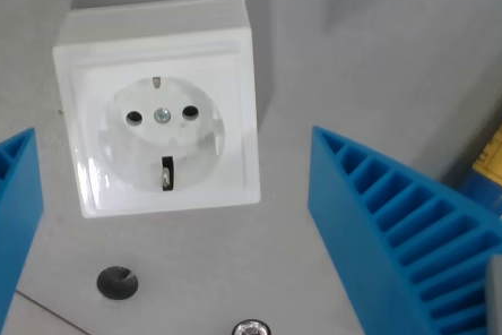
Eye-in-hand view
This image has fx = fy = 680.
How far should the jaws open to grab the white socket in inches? About 2.4 in.
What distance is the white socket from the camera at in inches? About 8.2 in.
